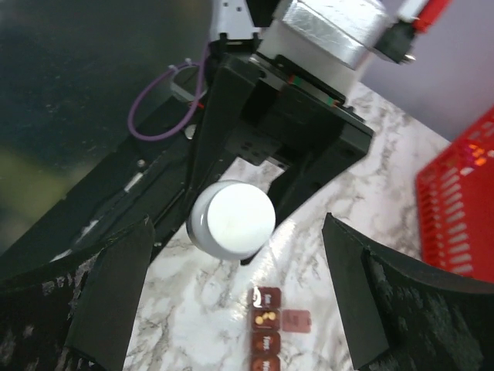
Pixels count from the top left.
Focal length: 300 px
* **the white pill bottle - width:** 4.8 cm
